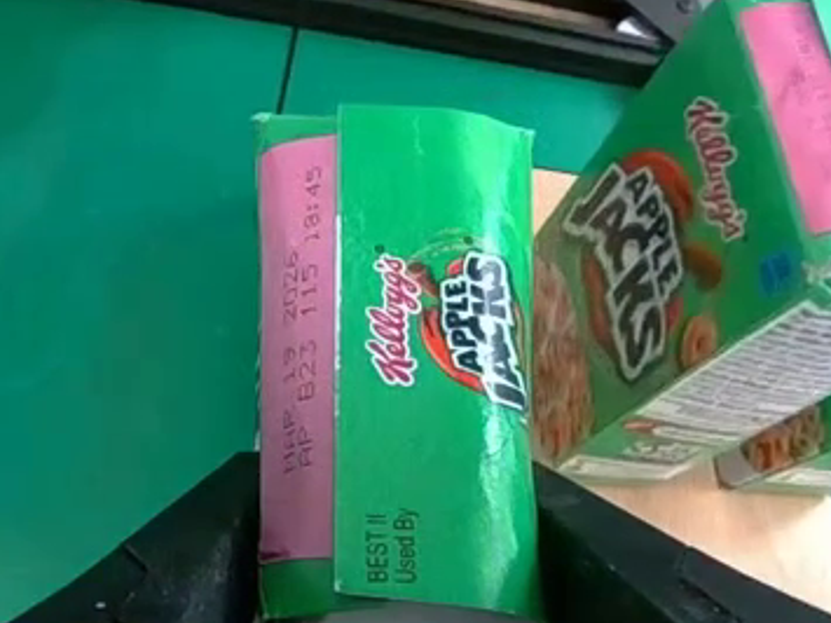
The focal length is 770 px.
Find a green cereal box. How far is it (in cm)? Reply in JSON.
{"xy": [766, 258], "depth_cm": 13.5}
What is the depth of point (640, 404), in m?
0.170
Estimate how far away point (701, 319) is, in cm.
15.2
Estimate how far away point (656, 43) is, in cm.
36.0
